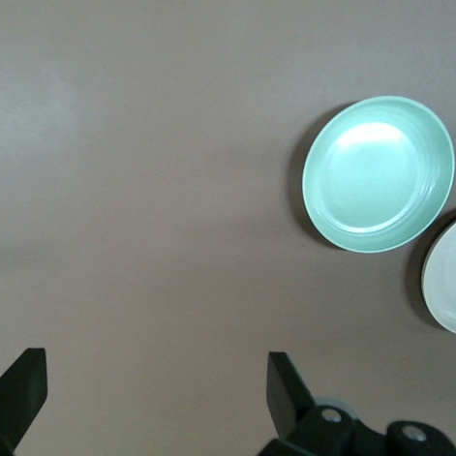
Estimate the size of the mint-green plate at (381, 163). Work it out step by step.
Actual span ≈ 19.7 cm
Edge pixels: (320, 232), (436, 115)
Span in the image = √((436 − 320)² + (232 − 115)²) = 165 px
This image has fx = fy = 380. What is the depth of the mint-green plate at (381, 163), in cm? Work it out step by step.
Depth = focal length × actual span ÷ span in the image = 380 × 19.7 ÷ 165 = 45.4 cm
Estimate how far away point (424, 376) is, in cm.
58.1
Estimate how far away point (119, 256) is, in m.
0.509
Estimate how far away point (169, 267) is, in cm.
51.7
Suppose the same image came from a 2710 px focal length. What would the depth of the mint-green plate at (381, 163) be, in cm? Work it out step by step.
Depth = focal length × actual span ÷ span in the image = 2710 × 19.7 ÷ 165 = 323.6 cm
